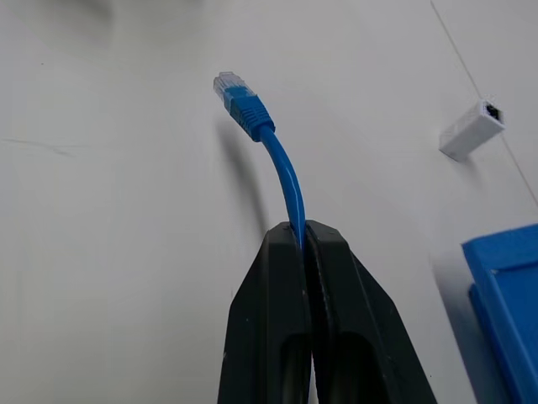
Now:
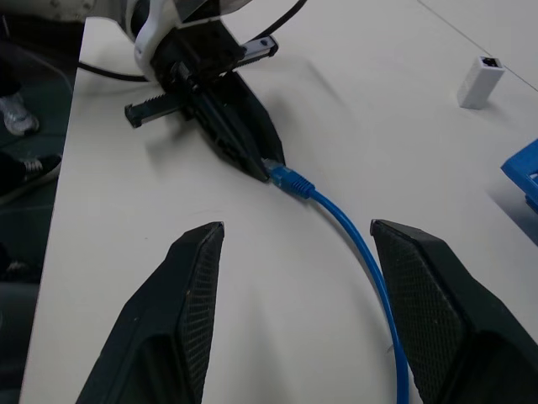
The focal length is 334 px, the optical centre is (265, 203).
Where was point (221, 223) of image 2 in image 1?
on the gripper
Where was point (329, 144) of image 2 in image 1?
hidden
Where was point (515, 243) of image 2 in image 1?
[441, 343]
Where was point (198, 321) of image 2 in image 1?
on the gripper
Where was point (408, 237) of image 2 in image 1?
on the gripper
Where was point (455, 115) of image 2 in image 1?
[430, 158]
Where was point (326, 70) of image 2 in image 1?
[308, 44]
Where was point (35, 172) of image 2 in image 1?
out of view
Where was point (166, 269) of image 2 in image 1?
on the gripper
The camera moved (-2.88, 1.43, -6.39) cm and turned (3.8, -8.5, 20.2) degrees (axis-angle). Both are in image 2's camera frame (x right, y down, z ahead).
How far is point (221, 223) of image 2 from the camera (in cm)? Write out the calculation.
Match in image 1: it moves with the camera, so can't triangulate
Depth by eye ≈ 10.3 cm
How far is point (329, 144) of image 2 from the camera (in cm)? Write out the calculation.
Match in image 1: hidden, so can't triangulate
Depth by eye ≈ 23.8 cm
